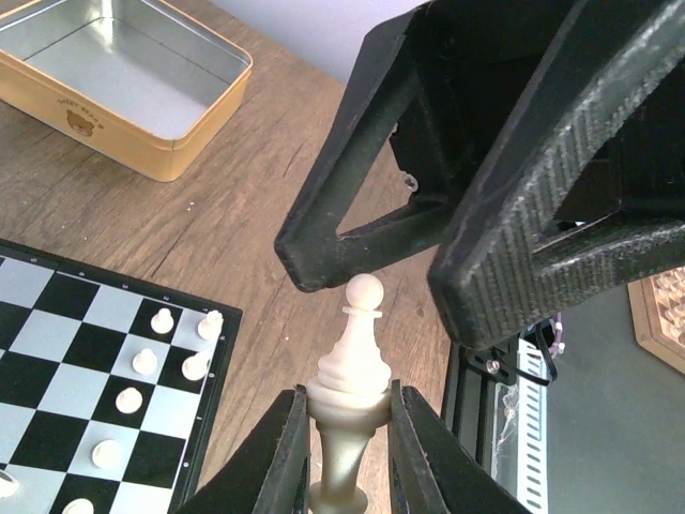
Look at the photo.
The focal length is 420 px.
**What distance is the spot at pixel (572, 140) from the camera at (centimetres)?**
6.1

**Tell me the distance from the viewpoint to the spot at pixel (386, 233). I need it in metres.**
0.114

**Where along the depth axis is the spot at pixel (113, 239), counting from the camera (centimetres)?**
35.9

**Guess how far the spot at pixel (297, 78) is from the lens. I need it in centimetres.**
58.9

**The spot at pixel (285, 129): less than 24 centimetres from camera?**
no

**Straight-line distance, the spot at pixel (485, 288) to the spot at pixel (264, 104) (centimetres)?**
52.9

